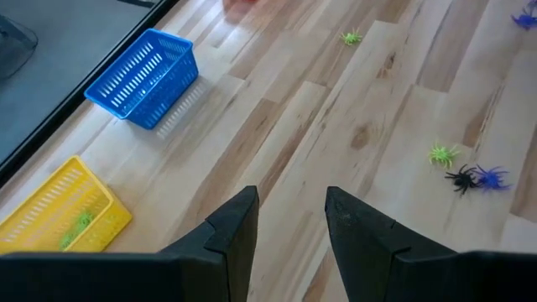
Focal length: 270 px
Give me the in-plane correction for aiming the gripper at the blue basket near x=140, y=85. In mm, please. left: 236mm / up: 6mm
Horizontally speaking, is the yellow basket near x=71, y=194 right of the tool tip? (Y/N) N
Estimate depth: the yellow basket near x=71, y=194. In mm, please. about 366mm
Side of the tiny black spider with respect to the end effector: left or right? right
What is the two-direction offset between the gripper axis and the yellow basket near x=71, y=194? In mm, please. left: 281mm / down: 122mm
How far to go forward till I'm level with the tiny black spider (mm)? about 158mm
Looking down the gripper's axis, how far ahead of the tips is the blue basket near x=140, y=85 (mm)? about 381mm
